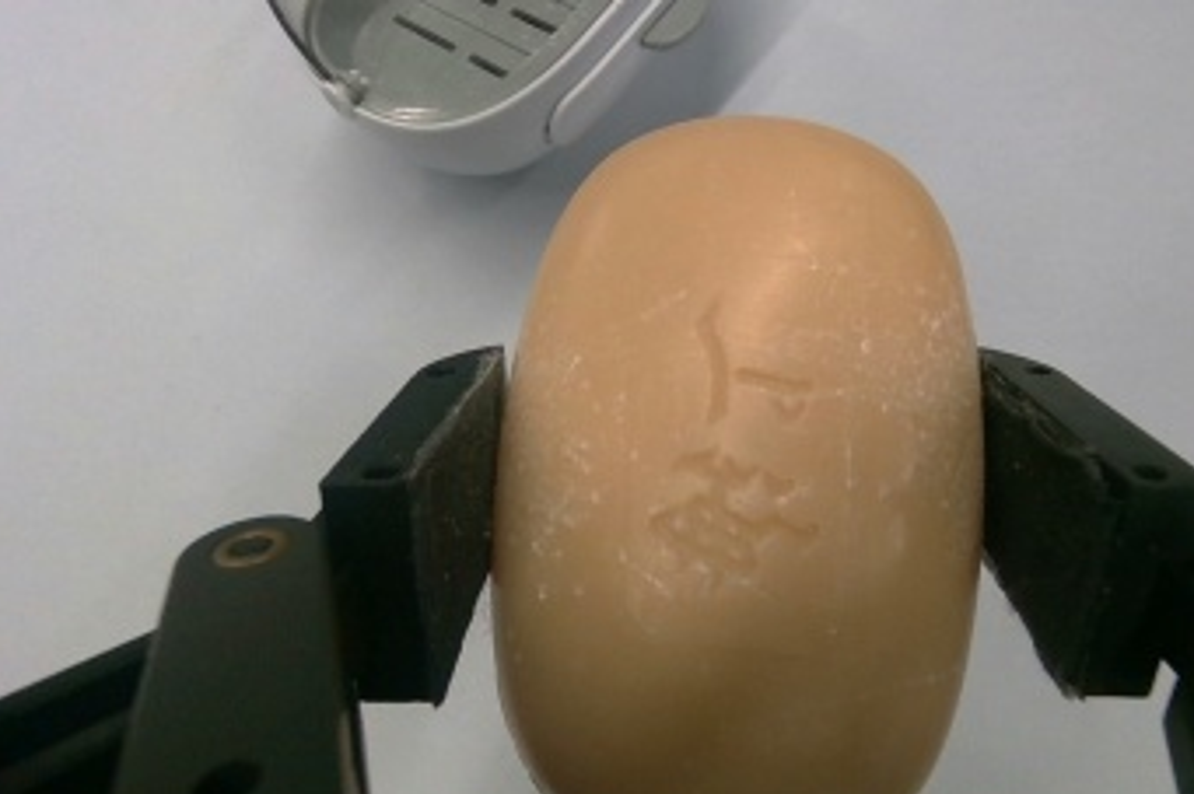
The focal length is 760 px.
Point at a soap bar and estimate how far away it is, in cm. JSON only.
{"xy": [737, 536], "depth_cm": 7.6}
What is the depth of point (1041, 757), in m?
0.190
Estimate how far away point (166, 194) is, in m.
0.225
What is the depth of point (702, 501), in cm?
7.6
